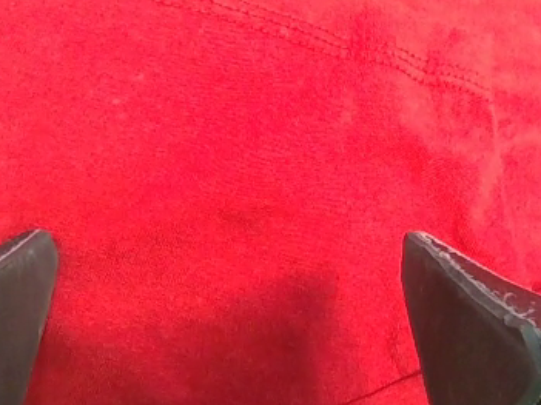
<question>the red cloth seen at (233, 31) less than 0.16 meters from the end effector fingertips
Return a boolean.</question>
<answer>true</answer>
